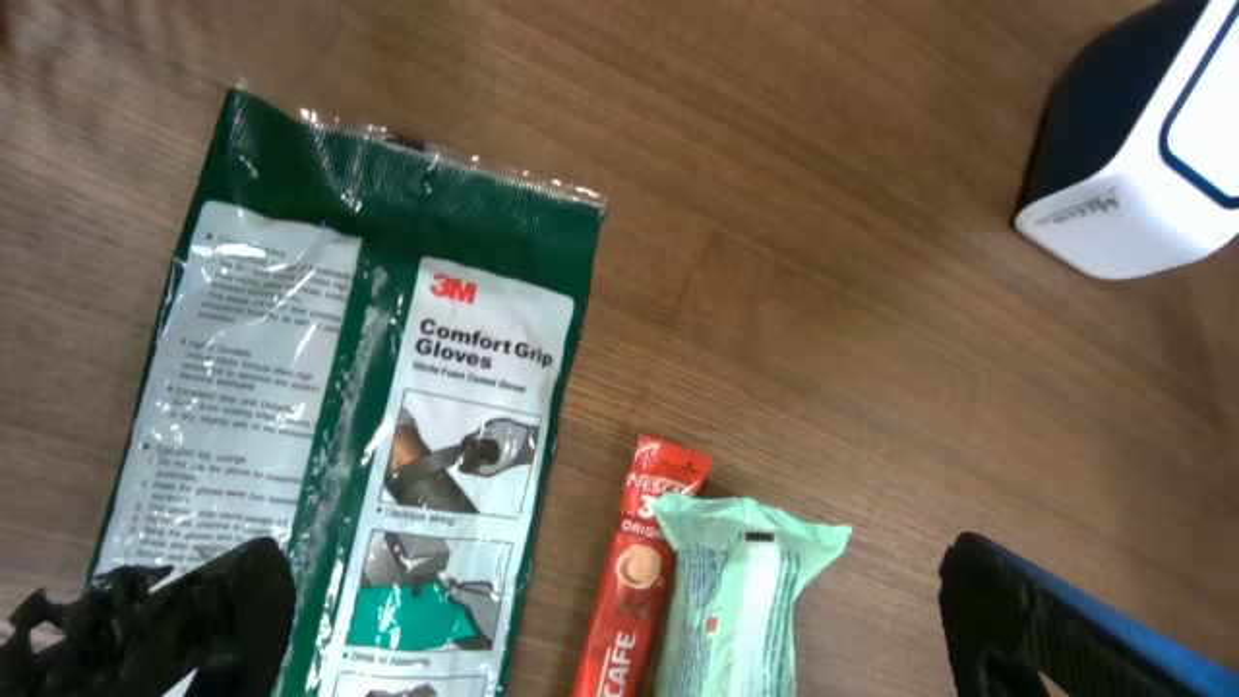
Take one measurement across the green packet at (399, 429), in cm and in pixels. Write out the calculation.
True size ≈ 13.2 cm
Endpoints: (148, 363), (547, 469)
Size in pixels = √((547 - 148)² + (469 - 363)²) = 413 px
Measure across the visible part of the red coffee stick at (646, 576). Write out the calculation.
True size ≈ 2.5 cm
Endpoints: (606, 564), (669, 584)
Size in pixels = √((669 - 606)² + (584 - 564)²) = 66 px
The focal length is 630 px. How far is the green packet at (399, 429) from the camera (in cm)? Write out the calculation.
Distance = focal length · true size / size in pixels = 630 · 13.2 / 413 = 20.1 cm
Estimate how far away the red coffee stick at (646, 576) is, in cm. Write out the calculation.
Distance = focal length · true size / size in pixels = 630 · 2.5 / 66 = 23.9 cm
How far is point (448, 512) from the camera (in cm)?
21.7
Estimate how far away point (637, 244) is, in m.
0.263
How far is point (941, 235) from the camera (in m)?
0.319
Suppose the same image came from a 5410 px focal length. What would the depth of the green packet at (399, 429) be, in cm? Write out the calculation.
Distance = focal length · true size / size in pixels = 5410 · 13.2 / 413 = 172.9 cm
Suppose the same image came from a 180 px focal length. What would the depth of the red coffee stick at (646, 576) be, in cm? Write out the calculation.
Distance = focal length · true size / size in pixels = 180 · 2.5 / 66 = 6.8 cm
